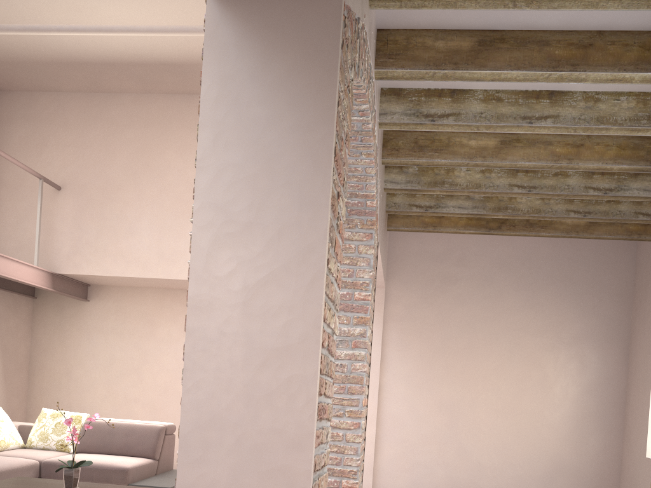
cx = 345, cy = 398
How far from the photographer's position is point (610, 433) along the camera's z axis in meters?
5.90

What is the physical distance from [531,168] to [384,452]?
322 cm

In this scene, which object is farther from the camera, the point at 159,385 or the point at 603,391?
the point at 159,385

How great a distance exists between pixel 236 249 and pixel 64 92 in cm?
634

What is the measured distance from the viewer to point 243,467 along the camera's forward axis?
1.62 meters

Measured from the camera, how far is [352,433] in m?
3.82

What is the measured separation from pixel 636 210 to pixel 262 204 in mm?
4201

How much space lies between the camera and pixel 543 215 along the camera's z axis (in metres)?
4.80

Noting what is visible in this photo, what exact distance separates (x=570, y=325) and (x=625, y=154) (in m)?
2.42

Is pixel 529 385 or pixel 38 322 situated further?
pixel 38 322

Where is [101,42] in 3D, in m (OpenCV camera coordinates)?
(-2.29, -3.35, 5.42)

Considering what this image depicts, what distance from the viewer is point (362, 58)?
88.2 inches

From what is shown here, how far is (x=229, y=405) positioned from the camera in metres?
1.62

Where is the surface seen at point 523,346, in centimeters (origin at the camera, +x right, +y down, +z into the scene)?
(185, -53, 598)

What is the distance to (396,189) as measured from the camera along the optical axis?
4.42 metres

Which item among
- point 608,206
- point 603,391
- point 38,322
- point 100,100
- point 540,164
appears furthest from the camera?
point 38,322

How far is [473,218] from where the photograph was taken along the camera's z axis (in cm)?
538

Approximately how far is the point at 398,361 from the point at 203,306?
4.58 meters

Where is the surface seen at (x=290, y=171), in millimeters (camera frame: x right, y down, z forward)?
(-150, -628, 1601)

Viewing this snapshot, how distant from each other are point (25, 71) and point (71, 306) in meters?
2.55

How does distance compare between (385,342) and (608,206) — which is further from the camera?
(385,342)

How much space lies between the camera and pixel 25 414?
7214mm

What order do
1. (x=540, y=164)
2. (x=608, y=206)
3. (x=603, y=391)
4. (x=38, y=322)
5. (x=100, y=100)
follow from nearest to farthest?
(x=540, y=164), (x=608, y=206), (x=603, y=391), (x=100, y=100), (x=38, y=322)
